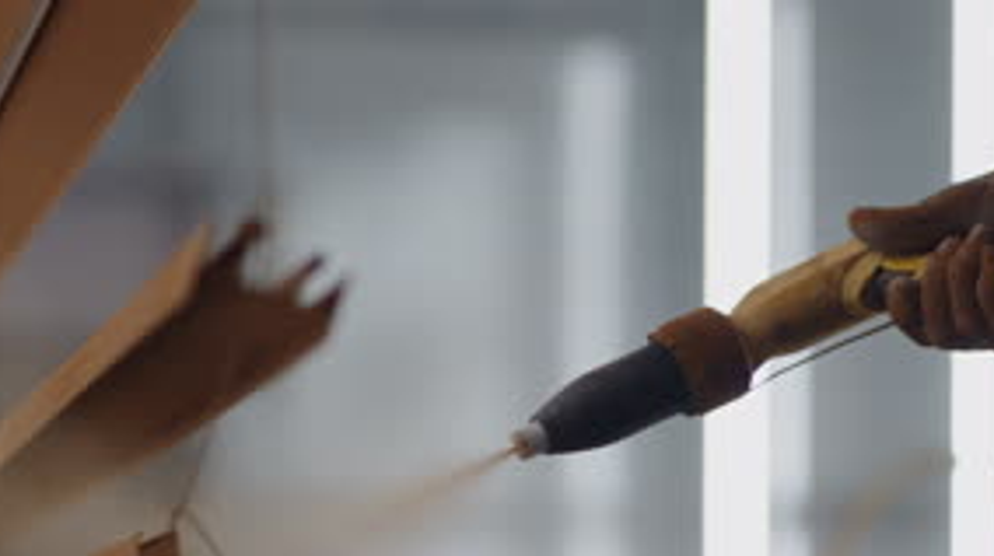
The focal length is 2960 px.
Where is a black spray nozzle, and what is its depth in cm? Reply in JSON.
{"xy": [607, 403], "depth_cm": 162.2}
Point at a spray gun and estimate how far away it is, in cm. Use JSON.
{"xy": [855, 298], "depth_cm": 173.7}
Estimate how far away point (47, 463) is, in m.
1.579
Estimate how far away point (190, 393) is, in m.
1.545
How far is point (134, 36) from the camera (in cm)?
154.3
